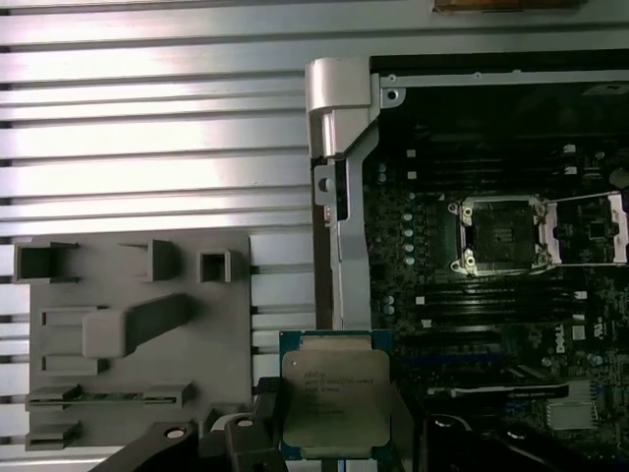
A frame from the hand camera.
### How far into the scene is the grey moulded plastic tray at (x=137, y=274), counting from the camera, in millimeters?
384 mm

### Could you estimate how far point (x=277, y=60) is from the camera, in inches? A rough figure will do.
16 in

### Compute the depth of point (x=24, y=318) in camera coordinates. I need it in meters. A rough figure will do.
0.39 m

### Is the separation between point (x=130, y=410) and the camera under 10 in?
No

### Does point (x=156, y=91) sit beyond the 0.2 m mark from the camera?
Yes

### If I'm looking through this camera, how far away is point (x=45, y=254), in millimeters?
378 mm

